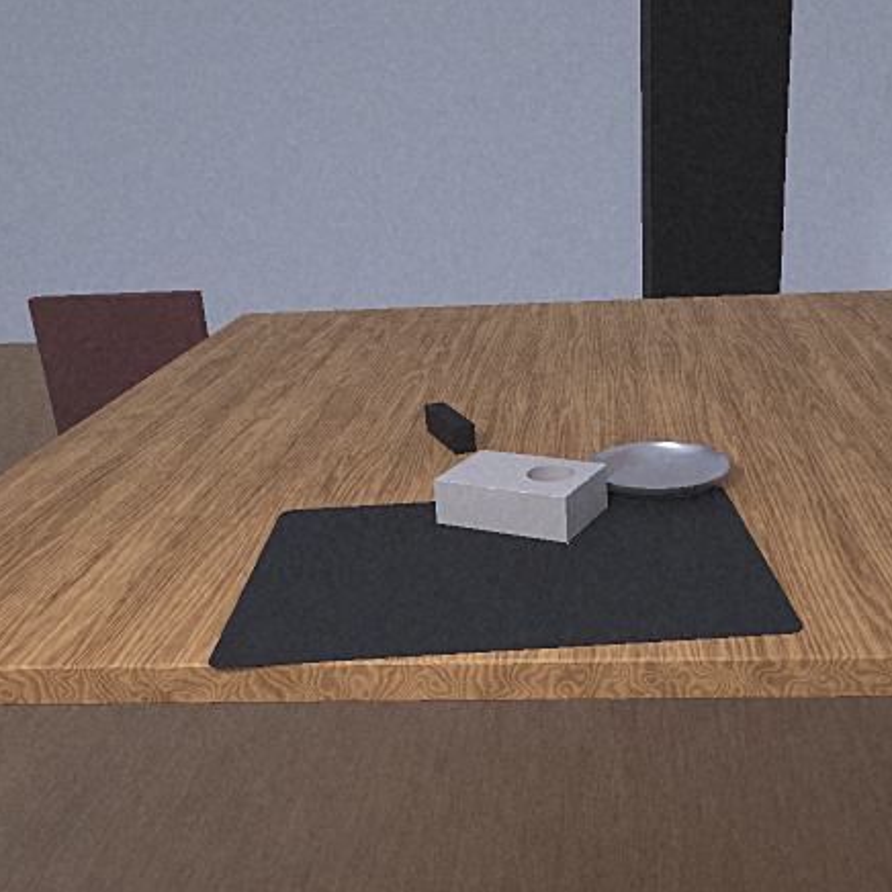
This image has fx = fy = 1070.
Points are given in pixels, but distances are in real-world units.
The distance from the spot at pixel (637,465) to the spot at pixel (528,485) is 16.5 cm.
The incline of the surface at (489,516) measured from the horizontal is 90 deg.
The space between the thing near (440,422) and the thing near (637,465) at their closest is 13.6 cm.
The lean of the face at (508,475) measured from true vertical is 90 deg.
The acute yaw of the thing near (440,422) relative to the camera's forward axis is 17 deg.
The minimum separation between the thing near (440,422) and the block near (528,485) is 10.5 cm.
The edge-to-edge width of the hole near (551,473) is 3.9 cm.
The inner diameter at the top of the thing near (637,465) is 11.8 cm.
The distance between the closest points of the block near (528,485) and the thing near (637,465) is 0.6 cm.
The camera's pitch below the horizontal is 18 deg.
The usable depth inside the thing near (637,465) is 1.5 cm.
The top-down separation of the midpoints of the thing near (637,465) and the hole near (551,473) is 11.2 cm.
